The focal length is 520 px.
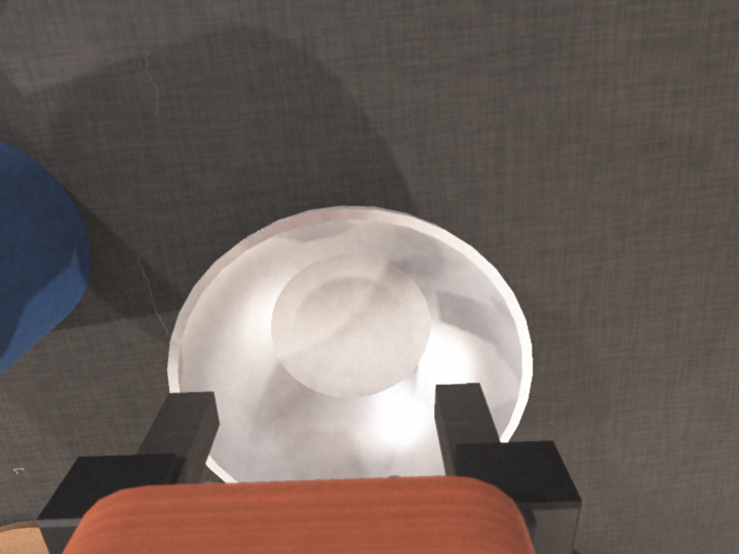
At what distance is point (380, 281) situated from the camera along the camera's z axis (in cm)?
19.3

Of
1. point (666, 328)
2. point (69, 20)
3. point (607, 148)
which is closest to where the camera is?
point (69, 20)

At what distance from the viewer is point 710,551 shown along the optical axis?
258mm

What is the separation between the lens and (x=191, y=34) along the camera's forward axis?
0.163 m

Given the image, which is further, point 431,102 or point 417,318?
point 417,318

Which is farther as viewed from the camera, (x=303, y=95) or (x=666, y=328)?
(x=666, y=328)

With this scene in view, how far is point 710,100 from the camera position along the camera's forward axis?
0.178m

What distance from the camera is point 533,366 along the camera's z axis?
8.42 inches

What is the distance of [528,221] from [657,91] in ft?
0.194

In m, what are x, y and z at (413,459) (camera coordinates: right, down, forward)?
(0.016, 0.068, 0.196)

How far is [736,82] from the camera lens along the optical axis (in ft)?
0.579

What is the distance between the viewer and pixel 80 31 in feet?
0.530

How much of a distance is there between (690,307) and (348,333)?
135 mm

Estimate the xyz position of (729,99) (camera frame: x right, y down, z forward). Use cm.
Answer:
(12.2, -6.1, 17.8)

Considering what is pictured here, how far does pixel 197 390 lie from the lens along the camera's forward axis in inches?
6.82

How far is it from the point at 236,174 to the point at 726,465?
247 millimetres

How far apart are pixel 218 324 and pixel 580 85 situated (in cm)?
14.5

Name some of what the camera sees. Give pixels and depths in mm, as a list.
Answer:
- bowl (346, 346): 202 mm
